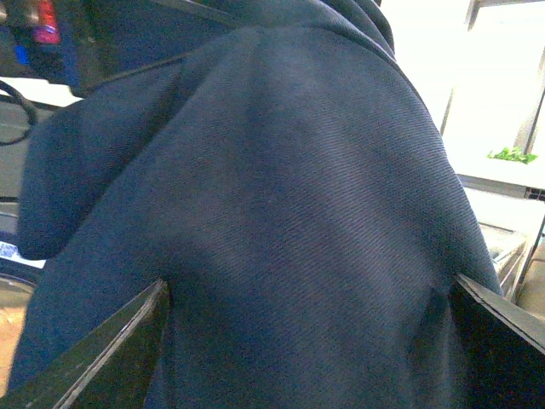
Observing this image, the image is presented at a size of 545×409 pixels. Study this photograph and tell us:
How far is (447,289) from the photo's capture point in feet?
0.31

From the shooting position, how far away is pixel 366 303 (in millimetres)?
88

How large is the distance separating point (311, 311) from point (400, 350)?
1.06 inches

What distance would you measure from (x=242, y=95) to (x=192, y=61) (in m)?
0.03

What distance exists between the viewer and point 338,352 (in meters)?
0.08

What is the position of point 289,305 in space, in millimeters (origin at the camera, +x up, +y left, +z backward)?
(-25, -4, -86)

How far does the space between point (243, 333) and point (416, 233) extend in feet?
0.18

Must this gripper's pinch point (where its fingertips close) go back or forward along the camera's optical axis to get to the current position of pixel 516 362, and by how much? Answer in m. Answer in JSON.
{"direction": "back", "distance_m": 0.029}

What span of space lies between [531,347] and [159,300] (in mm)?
84

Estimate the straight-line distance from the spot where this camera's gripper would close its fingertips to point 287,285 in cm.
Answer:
1.4

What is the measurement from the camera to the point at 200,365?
93 millimetres

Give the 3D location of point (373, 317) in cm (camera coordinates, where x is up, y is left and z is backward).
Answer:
(-2.8, -2.6, -8.7)

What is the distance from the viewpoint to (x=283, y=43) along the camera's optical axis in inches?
4.38

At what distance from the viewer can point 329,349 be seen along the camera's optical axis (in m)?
0.08

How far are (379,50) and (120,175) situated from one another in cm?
9.6

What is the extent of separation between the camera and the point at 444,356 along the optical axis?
92 millimetres

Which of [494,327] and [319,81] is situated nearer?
[494,327]

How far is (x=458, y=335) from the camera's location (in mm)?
89

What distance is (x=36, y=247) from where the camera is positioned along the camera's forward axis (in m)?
0.13

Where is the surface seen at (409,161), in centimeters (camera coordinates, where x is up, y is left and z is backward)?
(1.4, -3.9, -9.8)

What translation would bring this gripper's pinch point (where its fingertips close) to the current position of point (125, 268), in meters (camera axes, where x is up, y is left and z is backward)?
(0.004, 0.053, -0.003)

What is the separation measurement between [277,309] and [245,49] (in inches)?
3.33

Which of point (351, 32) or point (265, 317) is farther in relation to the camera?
point (351, 32)

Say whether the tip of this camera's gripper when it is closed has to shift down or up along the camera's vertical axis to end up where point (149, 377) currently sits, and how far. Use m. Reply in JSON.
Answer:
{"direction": "down", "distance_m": 0.020}

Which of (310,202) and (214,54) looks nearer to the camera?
(310,202)
